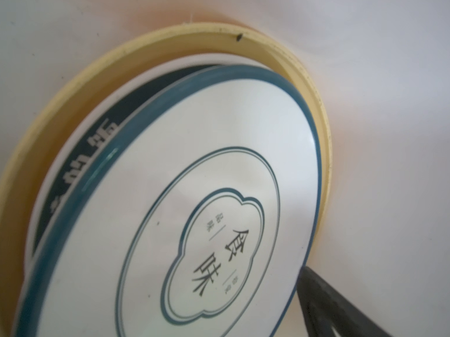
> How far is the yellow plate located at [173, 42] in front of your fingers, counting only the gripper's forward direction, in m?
0.027 m
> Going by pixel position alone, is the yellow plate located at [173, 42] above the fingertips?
yes
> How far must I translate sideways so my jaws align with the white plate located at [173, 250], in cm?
left 1.2 cm
